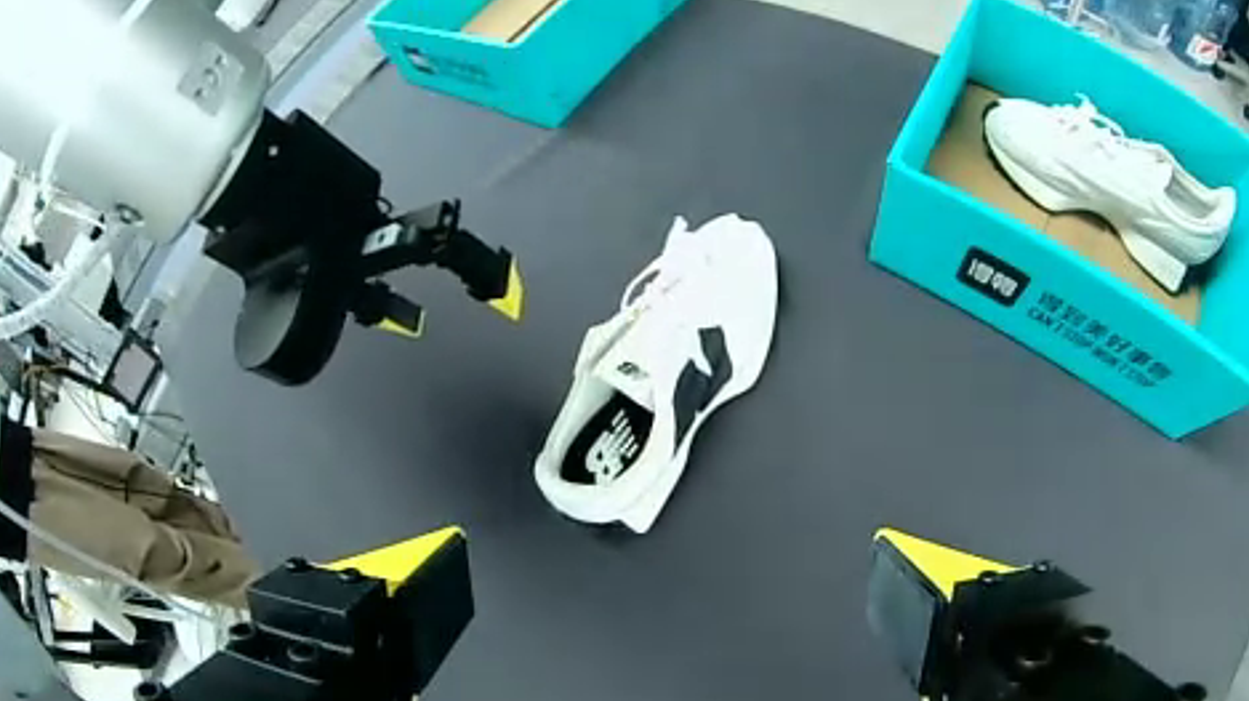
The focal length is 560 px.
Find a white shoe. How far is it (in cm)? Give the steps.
Pixel: (688, 339)
Opposite edges: (600, 325), (716, 410)
Span in the image = sqrt((716 - 600)^2 + (410 - 325)^2) = 144 px
Physical span ≈ 11.3 cm
Depth = focal length * physical span / span in the image = 560 * 11.3 / 144 = 43.9 cm
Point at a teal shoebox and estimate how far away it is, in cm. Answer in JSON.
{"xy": [539, 73], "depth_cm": 56.7}
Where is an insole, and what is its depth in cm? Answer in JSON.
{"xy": [611, 441], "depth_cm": 43.8}
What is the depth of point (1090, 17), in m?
1.314
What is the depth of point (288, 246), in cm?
20.5
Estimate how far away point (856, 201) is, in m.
0.522
